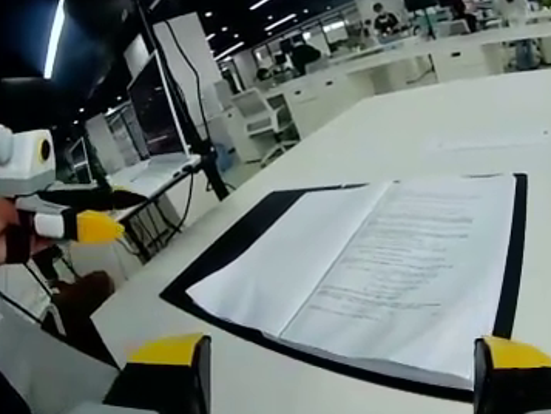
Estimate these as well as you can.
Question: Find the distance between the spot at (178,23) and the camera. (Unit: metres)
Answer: The camera is 4.379 metres from the spot at (178,23).

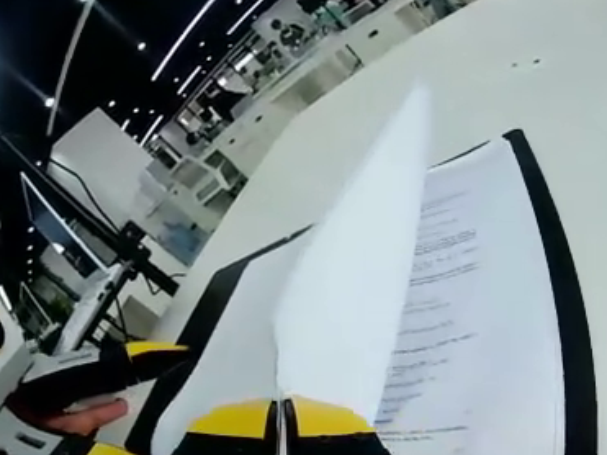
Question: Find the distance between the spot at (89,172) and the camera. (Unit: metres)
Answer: The camera is 3.884 metres from the spot at (89,172).

